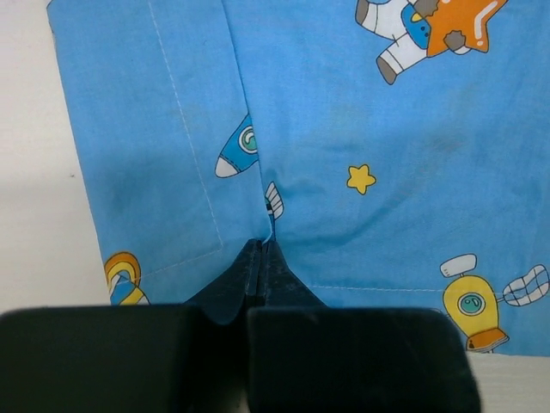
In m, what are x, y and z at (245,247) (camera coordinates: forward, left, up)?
(0.136, 0.013, -0.014)

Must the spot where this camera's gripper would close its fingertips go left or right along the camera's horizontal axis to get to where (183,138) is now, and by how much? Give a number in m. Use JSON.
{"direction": "left", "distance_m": 0.034}

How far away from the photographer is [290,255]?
0.499 ft

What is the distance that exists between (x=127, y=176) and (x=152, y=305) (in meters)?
0.121

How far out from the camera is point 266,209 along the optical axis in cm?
14.8

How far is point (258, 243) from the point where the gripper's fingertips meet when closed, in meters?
0.011

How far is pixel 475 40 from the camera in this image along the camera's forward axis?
0.136m

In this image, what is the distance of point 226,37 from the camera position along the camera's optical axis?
0.138m

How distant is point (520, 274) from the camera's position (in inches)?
5.84

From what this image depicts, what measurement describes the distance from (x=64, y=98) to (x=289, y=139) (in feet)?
0.314

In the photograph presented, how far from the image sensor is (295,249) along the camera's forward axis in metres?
0.151

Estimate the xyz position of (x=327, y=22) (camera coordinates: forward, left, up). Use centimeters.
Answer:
(13.6, -2.0, 7.7)

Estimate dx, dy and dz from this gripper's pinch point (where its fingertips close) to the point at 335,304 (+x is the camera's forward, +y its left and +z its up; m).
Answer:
(0.006, -0.033, -0.026)

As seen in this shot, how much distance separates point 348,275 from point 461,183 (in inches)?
2.47

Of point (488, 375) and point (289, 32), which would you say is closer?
point (289, 32)

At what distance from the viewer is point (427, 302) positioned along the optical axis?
0.502 feet

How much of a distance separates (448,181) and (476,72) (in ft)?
0.151

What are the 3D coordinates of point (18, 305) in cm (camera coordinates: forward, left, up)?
(16.1, 12.6, -4.6)

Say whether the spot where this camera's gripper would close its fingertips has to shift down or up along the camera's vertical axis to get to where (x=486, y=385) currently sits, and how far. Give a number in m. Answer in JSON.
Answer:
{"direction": "down", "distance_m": 0.066}

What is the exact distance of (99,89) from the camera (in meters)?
0.138

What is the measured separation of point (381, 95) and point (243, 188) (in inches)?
2.75

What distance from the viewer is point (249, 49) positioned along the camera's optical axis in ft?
0.456

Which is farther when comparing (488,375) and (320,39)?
(488,375)
